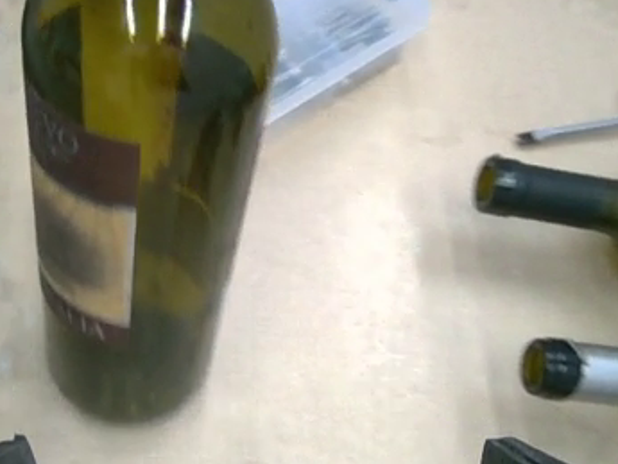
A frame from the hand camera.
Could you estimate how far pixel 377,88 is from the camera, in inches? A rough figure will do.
19 inches
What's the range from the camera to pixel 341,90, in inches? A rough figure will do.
18 inches
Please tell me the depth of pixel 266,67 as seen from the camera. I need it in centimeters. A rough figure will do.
22 centimeters
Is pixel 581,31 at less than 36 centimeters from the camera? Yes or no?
No
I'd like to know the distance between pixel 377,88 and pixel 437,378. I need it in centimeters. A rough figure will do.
18 centimeters
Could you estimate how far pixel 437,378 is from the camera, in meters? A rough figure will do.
0.40 meters
